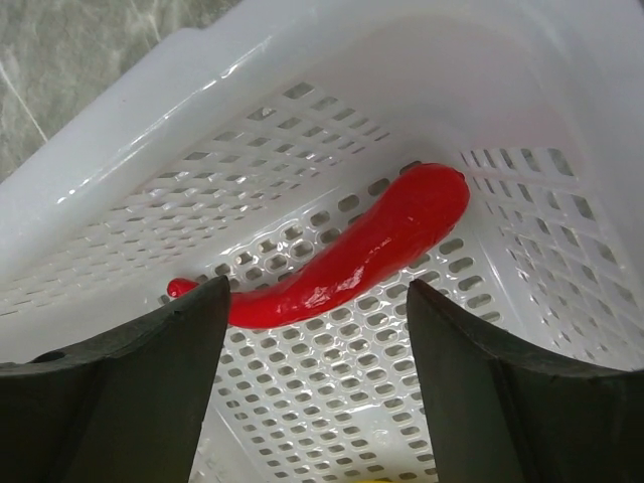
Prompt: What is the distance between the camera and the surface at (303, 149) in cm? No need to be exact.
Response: 13

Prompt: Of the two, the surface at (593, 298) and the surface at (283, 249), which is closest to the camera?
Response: surface at (593, 298)

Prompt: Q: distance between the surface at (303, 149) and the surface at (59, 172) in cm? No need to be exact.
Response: 7

